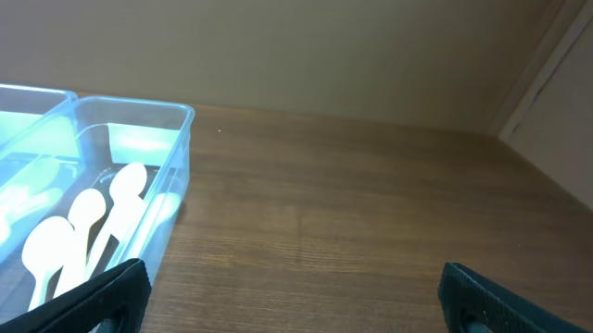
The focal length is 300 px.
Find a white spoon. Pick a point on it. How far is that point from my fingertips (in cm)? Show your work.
Where the fingertips would meet: pixel (293, 275), depth: about 9.5 cm
White spoon: pixel (46, 249), depth: about 27.2 cm
Forward = object depth - fingertip depth = 27.2 - 9.5 = 17.7 cm
Right of the fingertips: about -22.6 cm
Down from the fingertips: about 4.2 cm
Total distance = sqrt(forward^2 + right^2 + down^2) = sqrt(17.7^2 + (-22.6)^2 + 4.2^2) = 29.0 cm
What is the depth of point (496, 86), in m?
0.617
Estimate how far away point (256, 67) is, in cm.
57.5
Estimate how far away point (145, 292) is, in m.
0.093
